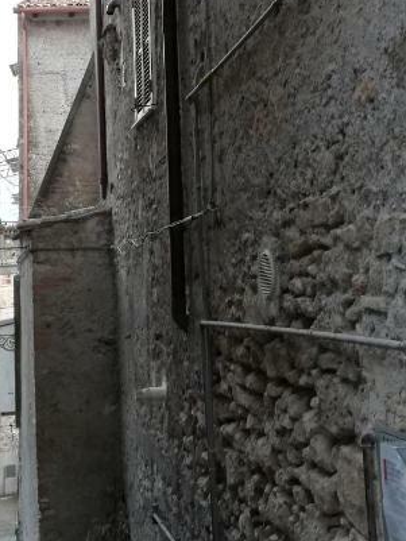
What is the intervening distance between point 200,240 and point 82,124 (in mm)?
5528

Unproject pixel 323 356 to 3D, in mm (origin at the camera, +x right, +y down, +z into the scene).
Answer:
(446, 314, 3623)

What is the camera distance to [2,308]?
40434mm

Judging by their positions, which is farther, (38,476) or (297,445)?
(38,476)

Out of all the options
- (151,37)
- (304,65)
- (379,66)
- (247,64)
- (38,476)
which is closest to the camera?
(379,66)

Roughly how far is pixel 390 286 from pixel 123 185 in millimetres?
5675

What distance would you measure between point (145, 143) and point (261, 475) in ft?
11.4

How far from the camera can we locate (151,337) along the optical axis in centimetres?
735

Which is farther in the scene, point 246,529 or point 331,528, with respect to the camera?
point 246,529

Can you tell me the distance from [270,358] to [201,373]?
133 cm

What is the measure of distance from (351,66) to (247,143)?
1.26 m

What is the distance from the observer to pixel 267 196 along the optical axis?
4.19m

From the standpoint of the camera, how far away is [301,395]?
12.8 feet

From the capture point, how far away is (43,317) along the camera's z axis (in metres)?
9.05

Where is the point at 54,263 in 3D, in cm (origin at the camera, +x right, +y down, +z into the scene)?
(-143, -7, 914)

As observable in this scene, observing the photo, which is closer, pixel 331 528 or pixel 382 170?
pixel 382 170

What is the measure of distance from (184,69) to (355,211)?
259 centimetres

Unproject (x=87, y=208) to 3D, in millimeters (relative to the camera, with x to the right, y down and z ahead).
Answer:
(-1186, -636, 9630)

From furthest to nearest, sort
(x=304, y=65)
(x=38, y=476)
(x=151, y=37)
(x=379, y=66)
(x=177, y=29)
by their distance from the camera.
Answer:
(x=38, y=476), (x=151, y=37), (x=177, y=29), (x=304, y=65), (x=379, y=66)

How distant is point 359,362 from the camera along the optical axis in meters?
3.28

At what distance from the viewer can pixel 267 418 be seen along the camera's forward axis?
4302mm

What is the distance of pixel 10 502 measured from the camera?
26682 mm

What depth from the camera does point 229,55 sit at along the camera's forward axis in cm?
435
